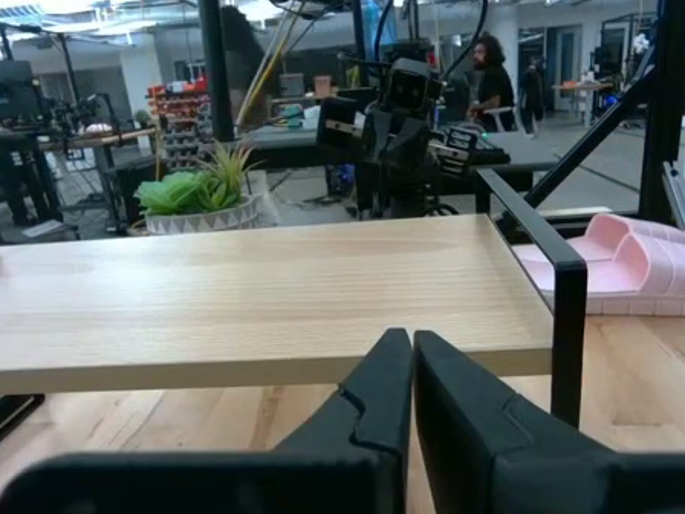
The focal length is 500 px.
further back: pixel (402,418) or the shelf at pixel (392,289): the shelf at pixel (392,289)
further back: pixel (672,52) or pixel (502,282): pixel (672,52)
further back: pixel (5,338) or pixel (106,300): pixel (106,300)
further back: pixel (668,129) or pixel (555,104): pixel (555,104)
